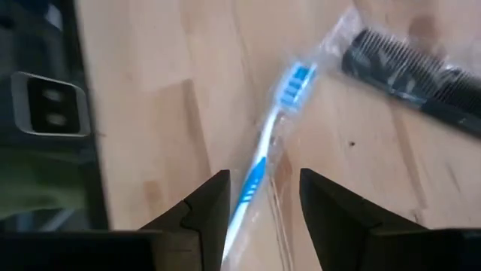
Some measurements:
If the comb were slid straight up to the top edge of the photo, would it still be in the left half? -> No
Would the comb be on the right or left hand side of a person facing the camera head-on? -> Left
